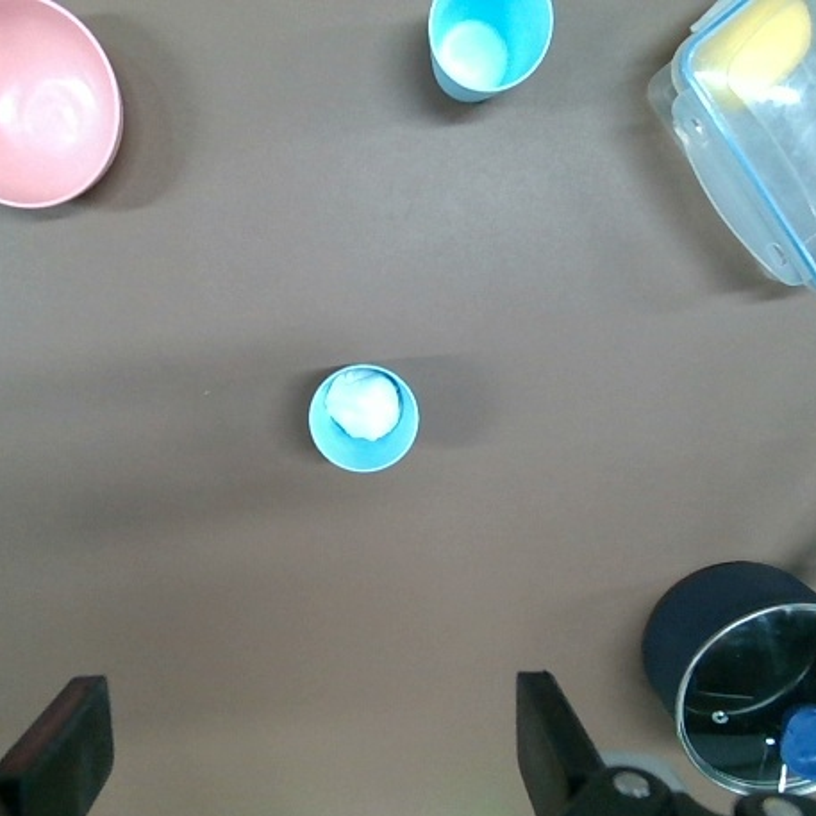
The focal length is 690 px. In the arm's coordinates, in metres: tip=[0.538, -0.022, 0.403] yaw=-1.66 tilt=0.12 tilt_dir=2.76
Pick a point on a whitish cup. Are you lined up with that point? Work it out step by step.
Whitish cup: pixel (363, 416)
Going straight down, the gripper lands at: (359, 393)
Gap right in the image ≈ 0.003 m
Gap up in the image ≈ -0.018 m
Image right, in the arm's axes = (cos(yaw), sin(yaw)) = (cos(-1.66), sin(-1.66)) = (-0.089, -0.996)
Image up, in the arm's axes = (-sin(yaw), cos(yaw)) = (0.996, -0.089)
Move = gap right × image right + gap up × image up = 0.003 × (-0.089, -0.996) + (-0.018) × (0.996, -0.089) = (-0.018, -0.001) m
Goal = tip + move = (0.538, -0.022) + (-0.018, -0.001) = (0.520, -0.023) m
Distance to move = √((-0.018)² + (-0.001)²) = 0.018 m
Lined up (within 0.02 m)? 0.018 < 0.02, so yes
